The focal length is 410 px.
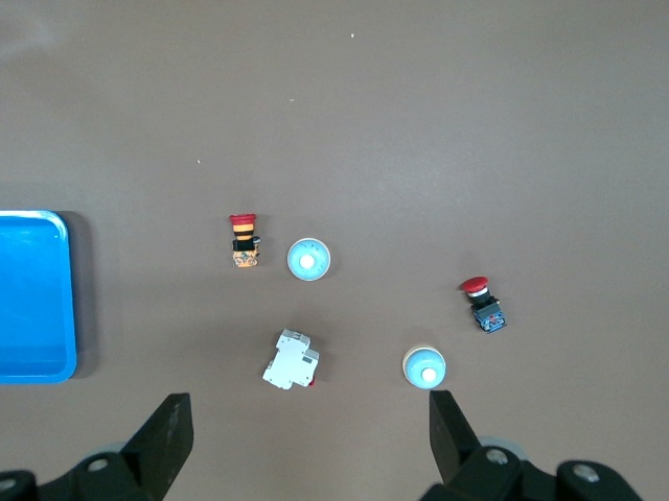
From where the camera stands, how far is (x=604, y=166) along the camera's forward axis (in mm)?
590

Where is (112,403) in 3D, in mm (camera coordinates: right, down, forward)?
(-360, 243, 643)

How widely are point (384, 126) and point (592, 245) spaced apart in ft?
1.18

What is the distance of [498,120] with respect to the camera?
0.59m

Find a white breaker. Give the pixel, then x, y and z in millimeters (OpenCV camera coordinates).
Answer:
(290, 360), at (-68, 159, 593)

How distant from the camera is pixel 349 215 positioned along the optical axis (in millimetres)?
607

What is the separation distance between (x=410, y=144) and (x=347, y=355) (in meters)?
0.33

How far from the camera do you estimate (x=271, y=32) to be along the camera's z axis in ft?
1.93

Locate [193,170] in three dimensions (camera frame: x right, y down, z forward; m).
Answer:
(-0.215, -0.123, 0.607)

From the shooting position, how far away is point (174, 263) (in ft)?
2.04

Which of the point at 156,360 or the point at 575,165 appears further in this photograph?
the point at 156,360

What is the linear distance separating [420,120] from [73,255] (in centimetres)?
56.9

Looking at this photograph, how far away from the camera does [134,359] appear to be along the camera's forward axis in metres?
0.64

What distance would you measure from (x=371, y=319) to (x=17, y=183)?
583 millimetres

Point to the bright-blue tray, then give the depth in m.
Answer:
[63, 304], 0.599 m

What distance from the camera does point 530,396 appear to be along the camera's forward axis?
62.4cm

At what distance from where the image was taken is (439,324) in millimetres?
618
